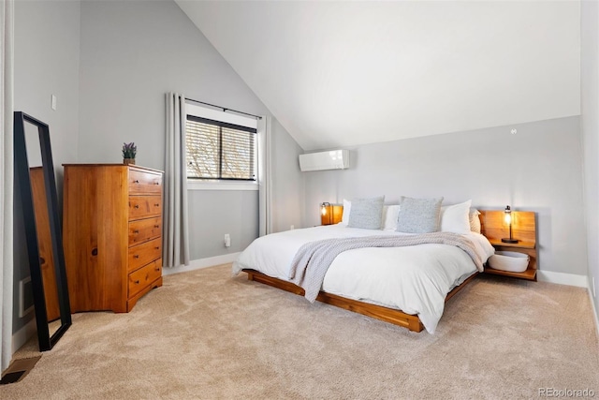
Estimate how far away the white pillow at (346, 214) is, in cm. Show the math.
Endpoints: (347, 199), (345, 225)
Real size ≈ 38.5 cm
Size in pixels = √((347 − 345)² + (225 − 199)²) = 26 px
Focal length ≈ 290 px
Distance from the camera = focal length × real size ÷ size in pixels = 290 × 38.5 ÷ 26 = 429.4 cm
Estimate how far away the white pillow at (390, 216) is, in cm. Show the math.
Endpoints: (392, 205), (390, 230)
Real size ≈ 33.9 cm
Size in pixels = √((392 − 390)² + (230 − 205)²) = 25 px
Distance from the camera = focal length × real size ÷ size in pixels = 290 × 33.9 ÷ 25 = 393.2 cm
